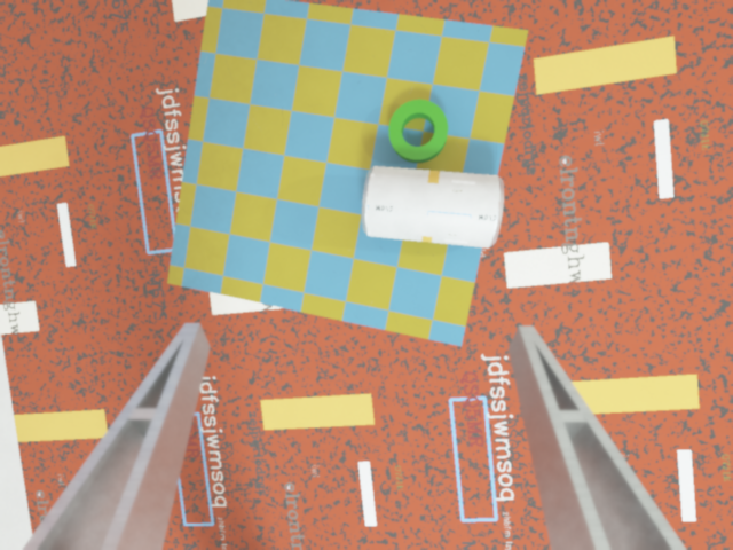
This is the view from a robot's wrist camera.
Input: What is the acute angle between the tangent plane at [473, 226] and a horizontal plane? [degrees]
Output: 29
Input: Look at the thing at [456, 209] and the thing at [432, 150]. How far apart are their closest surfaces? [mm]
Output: 14
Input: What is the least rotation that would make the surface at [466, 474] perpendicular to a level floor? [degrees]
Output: 90
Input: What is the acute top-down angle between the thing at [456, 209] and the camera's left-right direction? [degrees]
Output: 6
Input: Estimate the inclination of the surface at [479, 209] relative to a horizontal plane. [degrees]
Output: 2
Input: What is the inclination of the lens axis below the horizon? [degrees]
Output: 81
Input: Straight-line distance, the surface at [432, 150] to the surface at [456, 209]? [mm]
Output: 79
